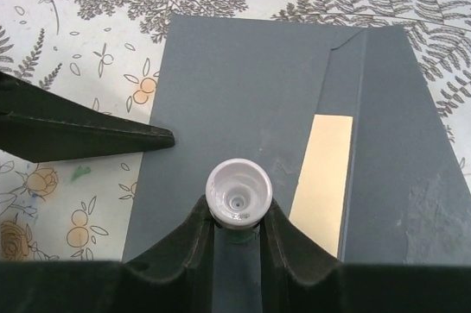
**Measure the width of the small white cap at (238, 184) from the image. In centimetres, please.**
approximately 1.9 cm

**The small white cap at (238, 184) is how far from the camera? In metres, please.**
approximately 0.101 m

